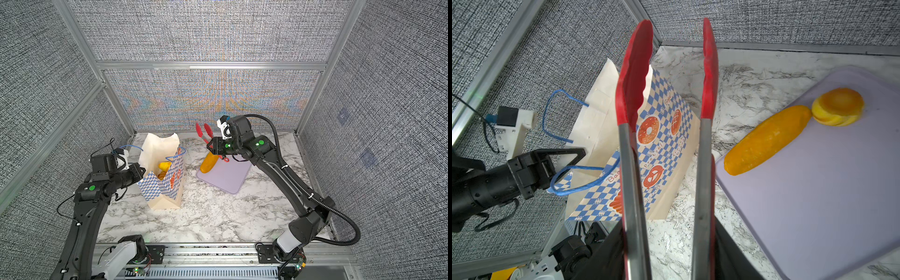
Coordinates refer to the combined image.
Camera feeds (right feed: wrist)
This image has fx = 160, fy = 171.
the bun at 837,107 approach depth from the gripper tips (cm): 21.9
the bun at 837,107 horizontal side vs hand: right
